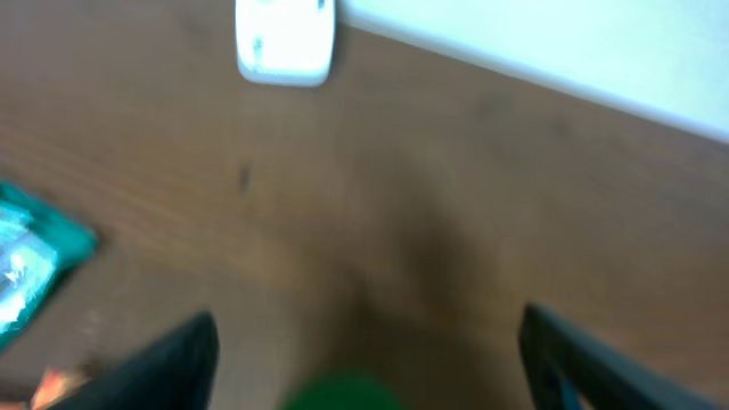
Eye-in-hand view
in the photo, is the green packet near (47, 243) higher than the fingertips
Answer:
yes
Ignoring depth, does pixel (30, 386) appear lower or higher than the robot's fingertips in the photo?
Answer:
lower
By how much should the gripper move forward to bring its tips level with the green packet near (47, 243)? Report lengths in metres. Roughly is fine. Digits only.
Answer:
0.13
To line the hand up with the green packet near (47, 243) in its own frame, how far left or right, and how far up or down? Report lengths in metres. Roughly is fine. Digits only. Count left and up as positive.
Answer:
(+0.20, -0.05)
